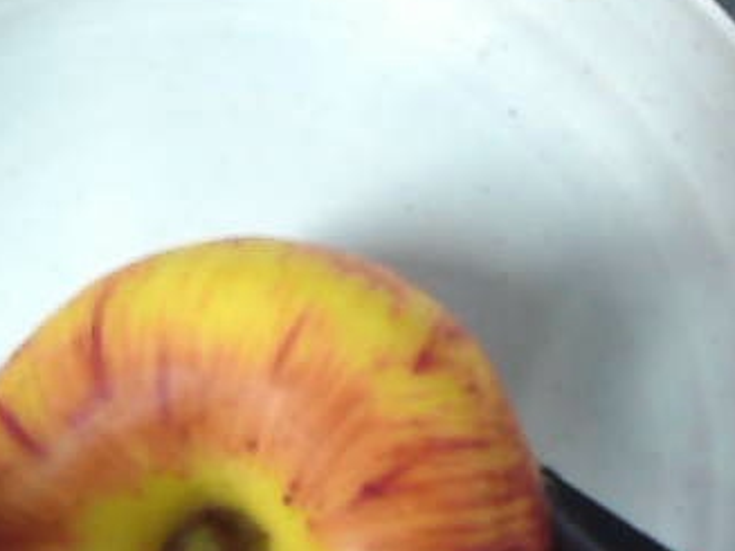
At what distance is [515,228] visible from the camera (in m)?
0.161

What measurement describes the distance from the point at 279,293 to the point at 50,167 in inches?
3.27

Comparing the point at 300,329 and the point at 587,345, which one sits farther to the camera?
the point at 587,345

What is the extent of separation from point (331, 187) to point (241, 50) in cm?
2.7

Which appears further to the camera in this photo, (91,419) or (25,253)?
(25,253)

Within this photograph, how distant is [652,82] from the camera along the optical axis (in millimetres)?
152

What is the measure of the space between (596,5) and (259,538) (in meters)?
0.096

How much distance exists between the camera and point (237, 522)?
9.6cm

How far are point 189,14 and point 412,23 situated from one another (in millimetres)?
36

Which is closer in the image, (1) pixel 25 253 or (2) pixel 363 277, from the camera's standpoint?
(2) pixel 363 277

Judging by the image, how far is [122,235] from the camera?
16.5cm

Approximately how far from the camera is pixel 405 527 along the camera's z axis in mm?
93

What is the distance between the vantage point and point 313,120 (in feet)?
0.545

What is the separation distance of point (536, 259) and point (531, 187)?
1.1 cm

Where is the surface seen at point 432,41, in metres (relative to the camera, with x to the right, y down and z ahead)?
(0.010, -0.037, 0.162)

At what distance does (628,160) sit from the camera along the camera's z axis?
6.12 inches

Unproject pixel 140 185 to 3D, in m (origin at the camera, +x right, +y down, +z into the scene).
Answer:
(-0.038, -0.015, 0.166)

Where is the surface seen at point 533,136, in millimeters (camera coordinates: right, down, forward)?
(25, -21, 160)

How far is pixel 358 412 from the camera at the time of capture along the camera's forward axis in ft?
0.311

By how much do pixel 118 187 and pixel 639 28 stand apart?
0.276ft

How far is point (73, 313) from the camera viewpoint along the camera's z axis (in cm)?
10.2
